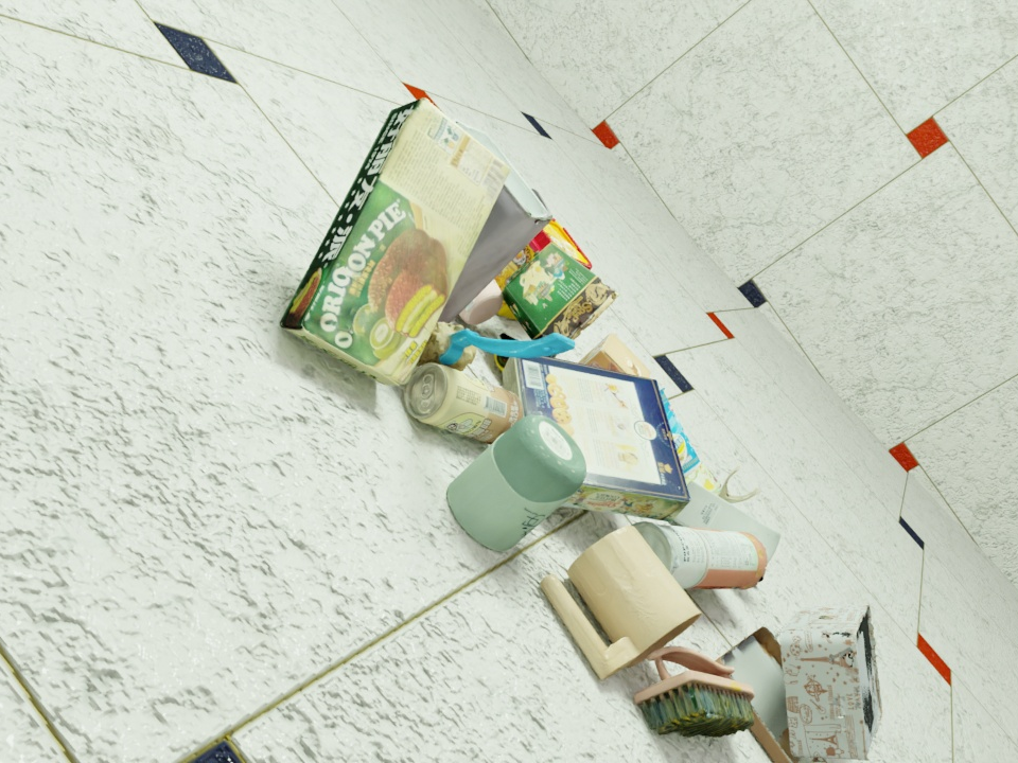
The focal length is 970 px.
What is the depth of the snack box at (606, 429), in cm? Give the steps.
Opposite edges: (508, 359), (687, 503)
True span ≈ 24.5 cm
Apparent span = √((687 − 508)² + (503 − 359)²) = 230 px
Distance = focal length × true span / apparent span = 970 × 24.5 / 230 = 103.3 cm
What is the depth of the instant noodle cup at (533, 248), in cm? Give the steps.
Opposite edges: (498, 314), (587, 257)
True span ≈ 14.2 cm
Apparent span = √((587 − 498)² + (314 − 257)²) = 106 px
Distance = focal length × true span / apparent span = 970 × 14.2 / 106 = 129.9 cm
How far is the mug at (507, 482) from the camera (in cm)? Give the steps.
Opposite edges: (464, 531), (569, 436)
True span ≈ 12.8 cm
Apparent span = √((569 − 464)² + (531 − 436)²) = 142 px
Distance = focal length × true span / apparent span = 970 × 12.8 / 142 = 87.4 cm
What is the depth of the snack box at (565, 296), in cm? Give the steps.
Opposite edges: (526, 333), (590, 269)
True span ≈ 10.9 cm
Apparent span = √((590 − 526)² + (333 − 269)²) = 91 px
Distance = focal length × true span / apparent span = 970 × 10.9 / 91 = 116.2 cm
